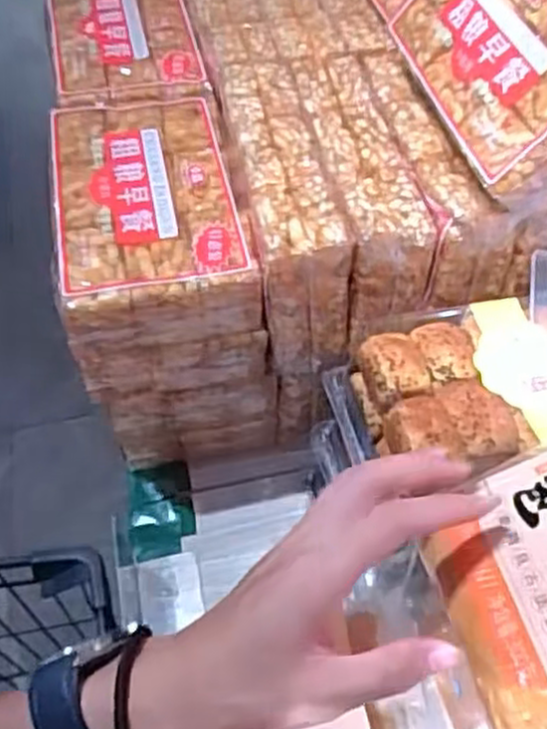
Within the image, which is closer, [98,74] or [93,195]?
[93,195]

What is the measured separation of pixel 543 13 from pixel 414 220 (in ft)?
0.56

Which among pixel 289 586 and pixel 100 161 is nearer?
pixel 289 586

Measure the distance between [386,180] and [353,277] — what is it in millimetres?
80

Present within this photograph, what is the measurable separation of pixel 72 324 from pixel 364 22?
1.359ft

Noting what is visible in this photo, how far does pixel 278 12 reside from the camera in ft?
2.35

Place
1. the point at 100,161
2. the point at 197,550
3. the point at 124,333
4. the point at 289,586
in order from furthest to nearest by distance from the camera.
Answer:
the point at 197,550 → the point at 100,161 → the point at 124,333 → the point at 289,586

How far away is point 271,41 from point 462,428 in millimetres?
418

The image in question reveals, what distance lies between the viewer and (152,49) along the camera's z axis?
27.85 inches

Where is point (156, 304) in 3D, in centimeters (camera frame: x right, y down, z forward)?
(-8.1, -4.2, 53.2)

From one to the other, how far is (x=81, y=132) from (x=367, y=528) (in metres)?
0.43

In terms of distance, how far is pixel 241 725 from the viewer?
342 mm

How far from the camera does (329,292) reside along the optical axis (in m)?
0.55

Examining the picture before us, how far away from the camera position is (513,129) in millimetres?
501

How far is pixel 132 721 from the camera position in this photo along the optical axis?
0.35m

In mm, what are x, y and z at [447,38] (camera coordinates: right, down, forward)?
(134, -253, 563)

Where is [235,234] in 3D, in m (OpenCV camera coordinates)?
(-0.028, -0.097, 0.556)

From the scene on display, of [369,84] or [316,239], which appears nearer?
[316,239]

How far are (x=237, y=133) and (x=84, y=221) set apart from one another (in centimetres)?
14.0

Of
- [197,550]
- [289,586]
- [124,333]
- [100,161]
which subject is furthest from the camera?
[197,550]

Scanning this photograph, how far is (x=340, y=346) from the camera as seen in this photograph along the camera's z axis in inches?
24.08

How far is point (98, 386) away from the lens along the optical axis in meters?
0.59

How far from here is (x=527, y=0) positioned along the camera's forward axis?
0.52 meters
